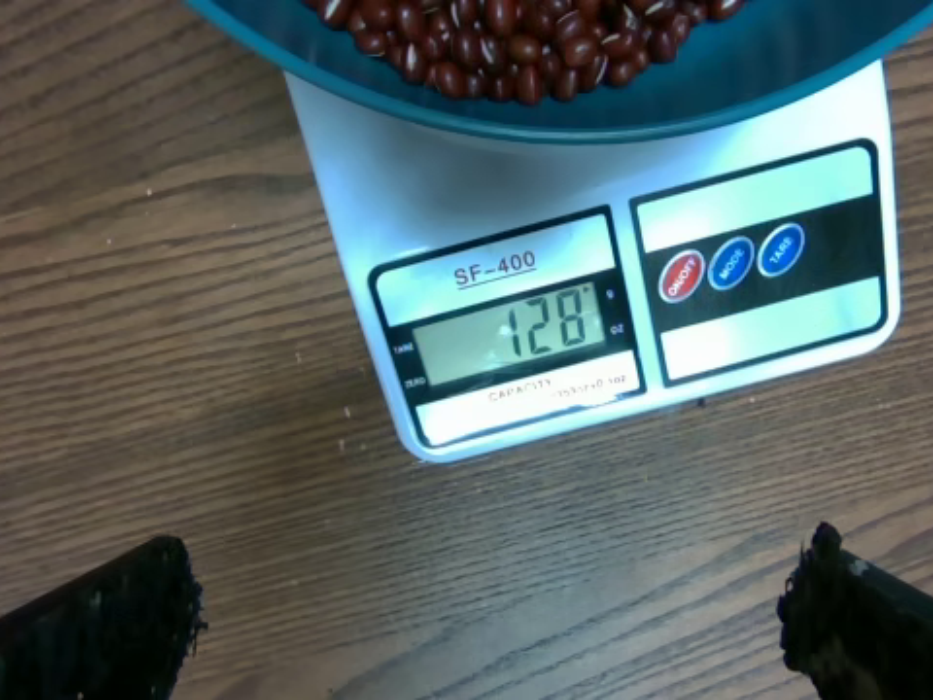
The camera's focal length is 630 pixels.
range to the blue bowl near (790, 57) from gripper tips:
0.094 m.
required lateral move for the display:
Right.
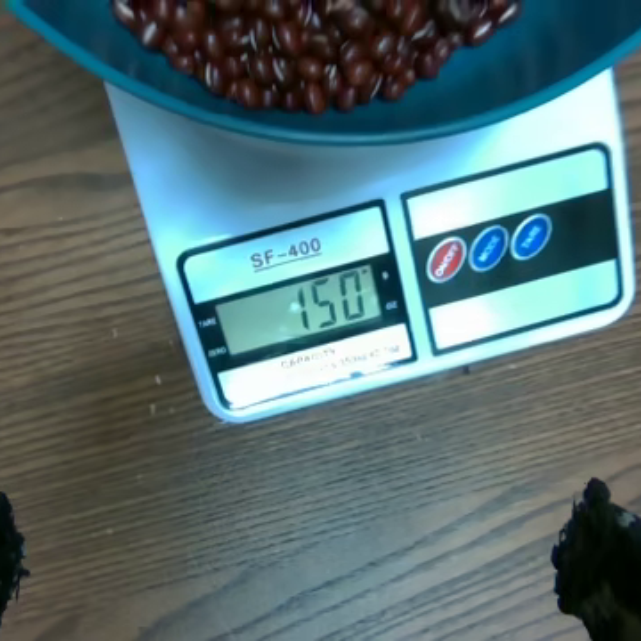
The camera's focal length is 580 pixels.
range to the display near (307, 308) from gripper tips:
0.103 m.
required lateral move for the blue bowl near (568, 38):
Right.
